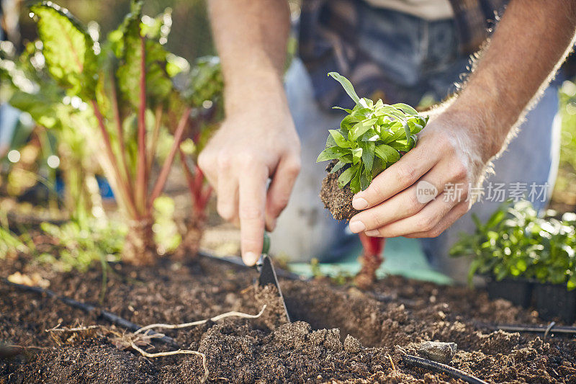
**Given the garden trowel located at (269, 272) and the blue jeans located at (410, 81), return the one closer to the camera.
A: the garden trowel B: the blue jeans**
A

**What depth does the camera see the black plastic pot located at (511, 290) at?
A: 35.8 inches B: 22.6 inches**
B

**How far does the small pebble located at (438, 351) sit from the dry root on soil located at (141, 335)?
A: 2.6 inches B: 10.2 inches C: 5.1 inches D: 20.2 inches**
B

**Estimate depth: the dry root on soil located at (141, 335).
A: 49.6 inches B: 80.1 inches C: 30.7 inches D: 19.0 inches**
D

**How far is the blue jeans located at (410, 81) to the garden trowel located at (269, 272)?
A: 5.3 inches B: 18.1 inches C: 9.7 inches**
B

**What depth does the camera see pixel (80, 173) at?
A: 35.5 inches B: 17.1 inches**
A

